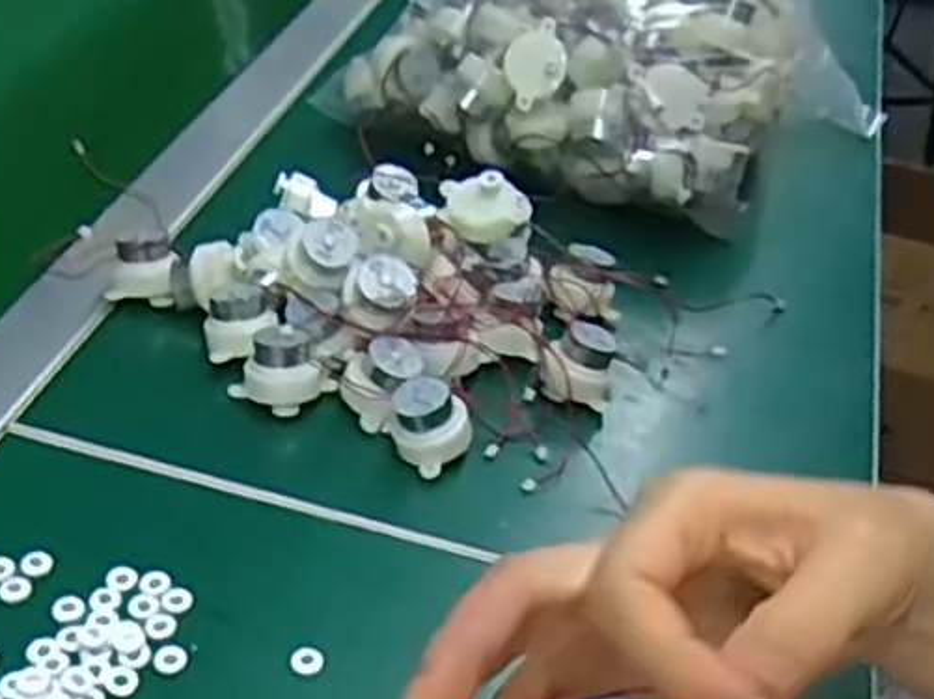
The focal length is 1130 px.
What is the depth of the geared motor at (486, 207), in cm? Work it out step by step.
Edges: (440, 211), (532, 211)
Physical size ~ 4.2 cm
Apparent size = 532 - 440 = 92 px
Distance from the camera = focal length * physical size / apparent size = 1130 * 4.2 / 92 = 51.6 cm
